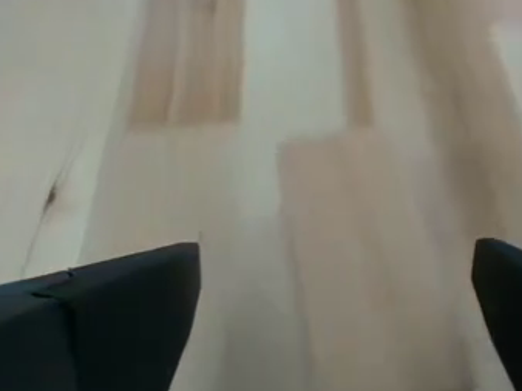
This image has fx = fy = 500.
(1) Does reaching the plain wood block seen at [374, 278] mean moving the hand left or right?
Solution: right
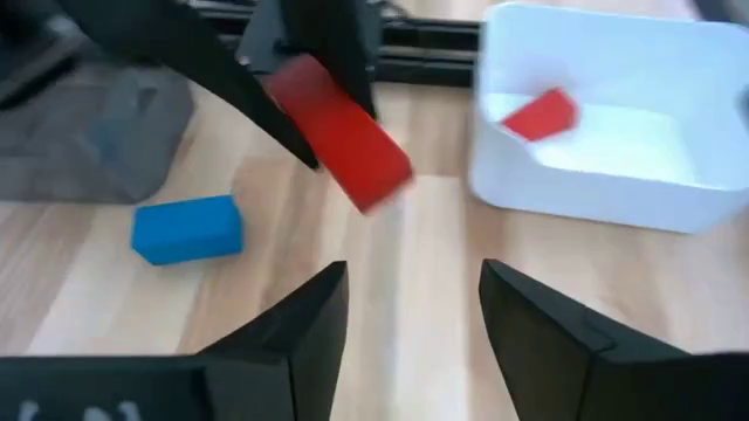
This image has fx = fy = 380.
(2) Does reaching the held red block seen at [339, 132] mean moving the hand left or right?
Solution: left
